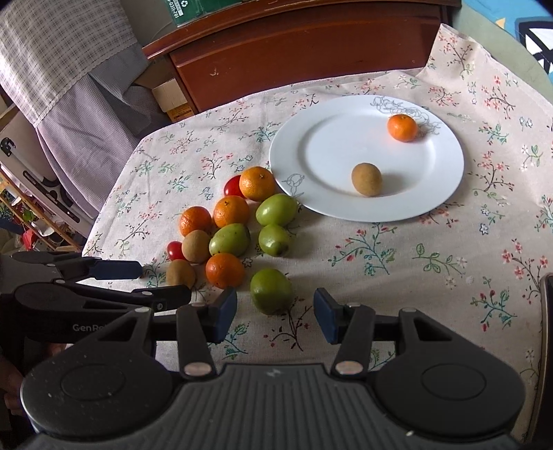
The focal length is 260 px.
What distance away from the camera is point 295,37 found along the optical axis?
11.30 inches

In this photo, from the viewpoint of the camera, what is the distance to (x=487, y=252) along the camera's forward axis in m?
0.149

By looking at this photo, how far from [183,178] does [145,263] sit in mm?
124

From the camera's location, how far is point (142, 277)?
236 mm

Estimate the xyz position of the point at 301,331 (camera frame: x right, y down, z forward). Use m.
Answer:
(0.018, 0.066, 0.165)

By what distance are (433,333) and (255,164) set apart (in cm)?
25.3

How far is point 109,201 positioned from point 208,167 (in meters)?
0.180

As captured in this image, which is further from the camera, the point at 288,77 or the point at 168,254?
the point at 288,77

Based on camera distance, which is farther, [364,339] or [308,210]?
[308,210]

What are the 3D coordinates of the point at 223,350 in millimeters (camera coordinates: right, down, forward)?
(-38, 85, 172)

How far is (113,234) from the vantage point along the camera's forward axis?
0.961 feet

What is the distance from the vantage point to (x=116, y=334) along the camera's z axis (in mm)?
69

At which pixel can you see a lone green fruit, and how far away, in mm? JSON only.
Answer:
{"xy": [271, 291], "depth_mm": 164}

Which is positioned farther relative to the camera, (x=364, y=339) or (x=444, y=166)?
(x=444, y=166)

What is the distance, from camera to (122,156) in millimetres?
531

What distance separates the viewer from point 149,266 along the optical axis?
242mm

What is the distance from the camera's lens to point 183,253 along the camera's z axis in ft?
0.709

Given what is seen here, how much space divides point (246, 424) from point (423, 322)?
67mm
